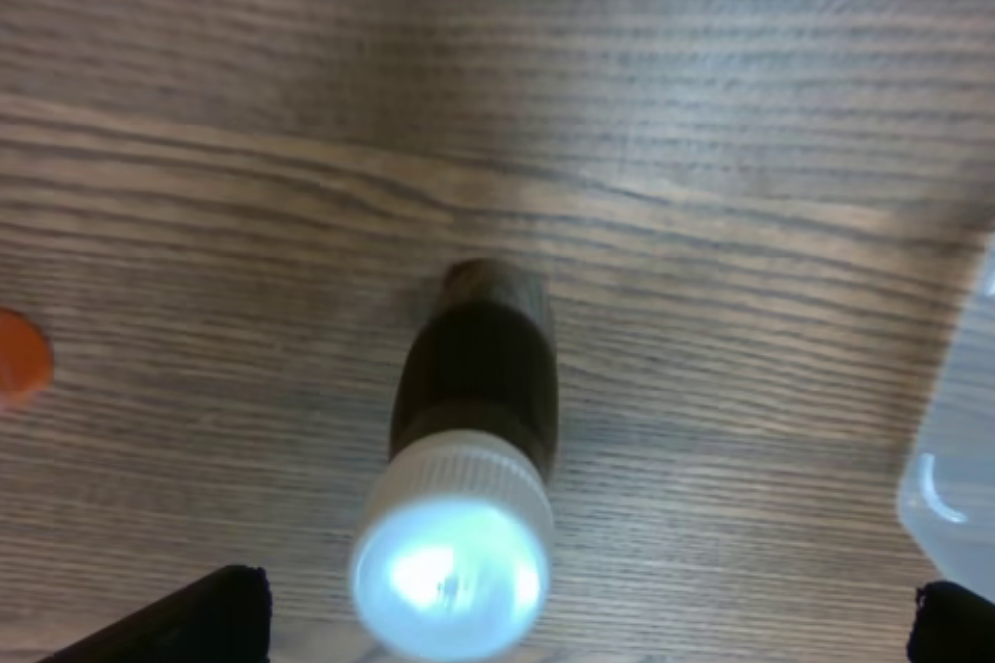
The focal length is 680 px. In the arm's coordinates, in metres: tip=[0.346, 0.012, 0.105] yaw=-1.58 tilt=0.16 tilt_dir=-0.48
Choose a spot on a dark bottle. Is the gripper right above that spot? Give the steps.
Dark bottle: pixel (449, 564)
Going straight down, the gripper lands at: (559, 363)
Offset right in the image ≈ -0.018 m
Offset up in the image ≈ 0.006 m (measured in the arm's xy plane; from this camera angle, the point appears below the landing spot)
Image right, in the arm's axes = (cos(yaw), sin(yaw)) = (cos(-1.58), sin(-1.58)) = (-0.009, -1.000)
Image up, in the arm's axes = (-sin(yaw), cos(yaw)) = (1.000, -0.009)
Move = offset right · image right + offset up · image up = -0.018 · (-0.009, -1.000) + 0.006 · (1.000, -0.009) = (0.006, 0.018) m
New position = tip + move = (0.346, 0.012) + (0.006, 0.018) = (0.352, 0.030) m
Distance to move = √(0.006² + 0.018²) = 0.019 m
Lined up (within 0.02 m)? 0.019 < 0.02, so yes
